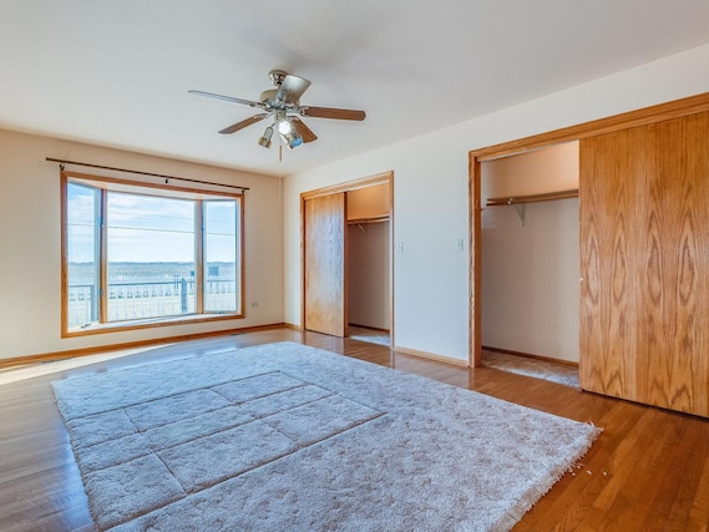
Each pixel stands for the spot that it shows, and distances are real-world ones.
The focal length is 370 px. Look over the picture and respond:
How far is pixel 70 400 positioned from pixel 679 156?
493 cm

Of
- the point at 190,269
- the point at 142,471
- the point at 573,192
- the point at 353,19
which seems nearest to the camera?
the point at 142,471

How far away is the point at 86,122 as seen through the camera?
4.03m

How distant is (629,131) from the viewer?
2.85m

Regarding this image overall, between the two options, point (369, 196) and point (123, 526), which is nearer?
point (123, 526)

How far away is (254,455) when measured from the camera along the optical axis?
2.06 meters

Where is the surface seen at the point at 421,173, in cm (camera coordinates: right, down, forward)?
(80, -109, 436)

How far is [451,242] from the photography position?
404 cm

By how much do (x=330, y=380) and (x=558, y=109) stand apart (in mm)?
3144

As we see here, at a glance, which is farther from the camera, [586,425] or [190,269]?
[190,269]

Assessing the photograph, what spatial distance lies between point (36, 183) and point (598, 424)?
6.06 m

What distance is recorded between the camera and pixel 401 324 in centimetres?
460

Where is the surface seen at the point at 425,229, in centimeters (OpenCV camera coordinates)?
(83, -42, 431)

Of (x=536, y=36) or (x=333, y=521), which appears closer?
(x=333, y=521)

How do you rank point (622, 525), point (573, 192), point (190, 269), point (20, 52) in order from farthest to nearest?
point (190, 269) > point (573, 192) > point (20, 52) > point (622, 525)

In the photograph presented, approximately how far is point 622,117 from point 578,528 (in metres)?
2.87

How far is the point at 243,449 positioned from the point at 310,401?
775mm

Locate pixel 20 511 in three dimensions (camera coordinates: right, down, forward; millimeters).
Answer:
(-1467, 1080, 1676)

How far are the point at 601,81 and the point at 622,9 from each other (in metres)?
0.95

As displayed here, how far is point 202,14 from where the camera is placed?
2233 mm

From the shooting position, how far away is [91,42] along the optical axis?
8.35 feet

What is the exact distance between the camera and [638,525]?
1.50 meters

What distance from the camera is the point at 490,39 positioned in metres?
2.44
